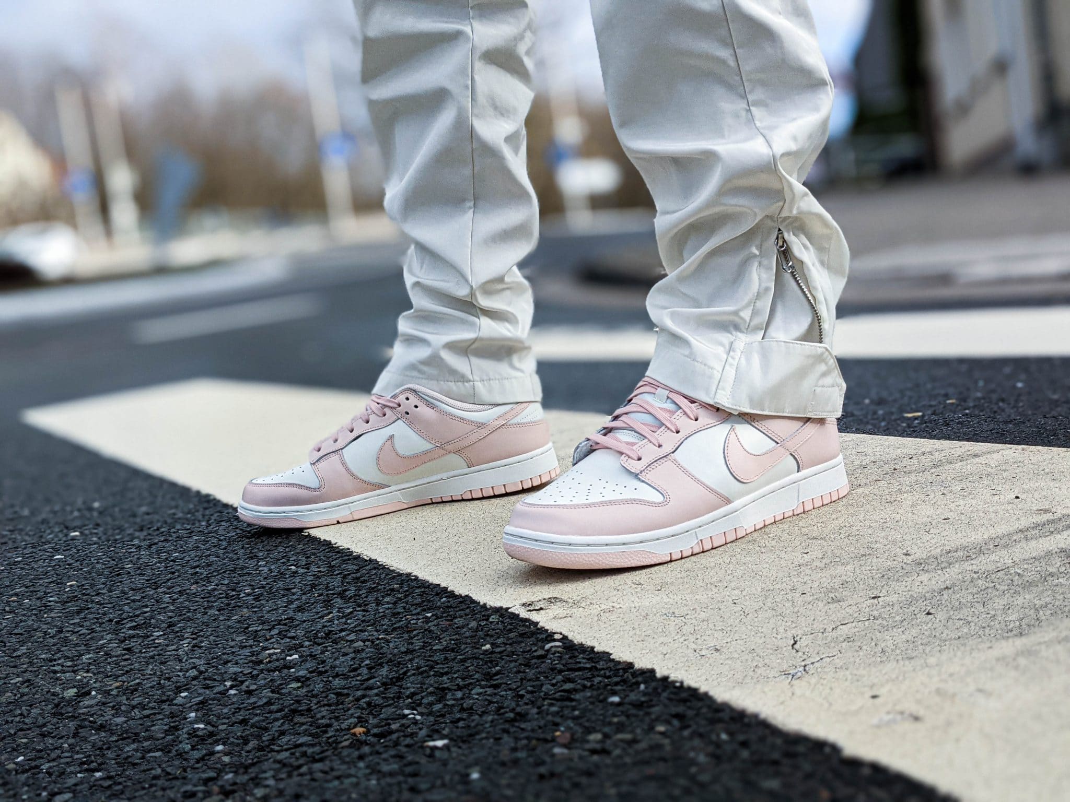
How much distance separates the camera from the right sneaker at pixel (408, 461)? It's about 135.5 cm away.
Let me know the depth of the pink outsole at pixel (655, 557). It's about 115.7 cm away.
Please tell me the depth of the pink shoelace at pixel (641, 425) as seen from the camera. I'd say 118.6 cm.
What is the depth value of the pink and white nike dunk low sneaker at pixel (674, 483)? Somewhere near 116.3 cm.
